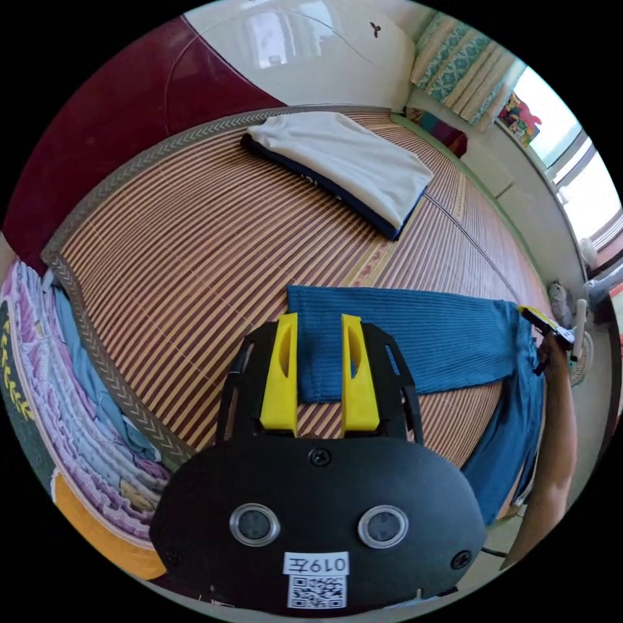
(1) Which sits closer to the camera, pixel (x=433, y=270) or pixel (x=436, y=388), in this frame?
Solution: Pixel (x=436, y=388).
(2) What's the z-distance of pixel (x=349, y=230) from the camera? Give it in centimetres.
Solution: 24.9 centimeters.
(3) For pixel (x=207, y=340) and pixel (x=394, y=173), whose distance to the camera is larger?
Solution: Pixel (x=394, y=173).
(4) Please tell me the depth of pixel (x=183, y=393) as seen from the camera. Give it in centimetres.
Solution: 14.2 centimeters.
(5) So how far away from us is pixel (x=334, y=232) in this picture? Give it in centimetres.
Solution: 24.0 centimeters.
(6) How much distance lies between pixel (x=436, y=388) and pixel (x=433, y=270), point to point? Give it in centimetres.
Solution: 19.2 centimeters.
